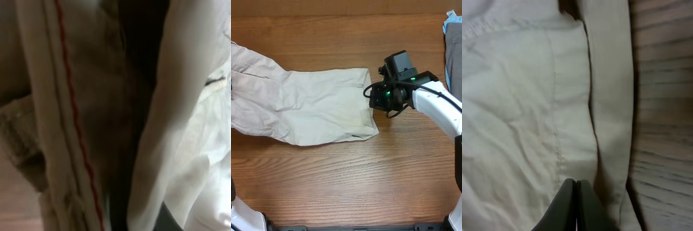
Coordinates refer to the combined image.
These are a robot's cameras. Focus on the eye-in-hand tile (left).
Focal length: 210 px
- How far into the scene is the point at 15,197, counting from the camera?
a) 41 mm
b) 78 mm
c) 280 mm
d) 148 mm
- c) 280 mm
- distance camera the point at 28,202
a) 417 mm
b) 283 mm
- b) 283 mm
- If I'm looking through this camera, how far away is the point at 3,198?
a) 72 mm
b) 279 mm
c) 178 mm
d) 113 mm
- b) 279 mm
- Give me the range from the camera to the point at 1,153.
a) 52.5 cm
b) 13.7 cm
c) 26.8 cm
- c) 26.8 cm
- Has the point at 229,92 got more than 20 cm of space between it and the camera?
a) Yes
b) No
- a) Yes
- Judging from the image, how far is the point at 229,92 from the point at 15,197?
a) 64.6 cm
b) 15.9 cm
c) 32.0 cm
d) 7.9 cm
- c) 32.0 cm
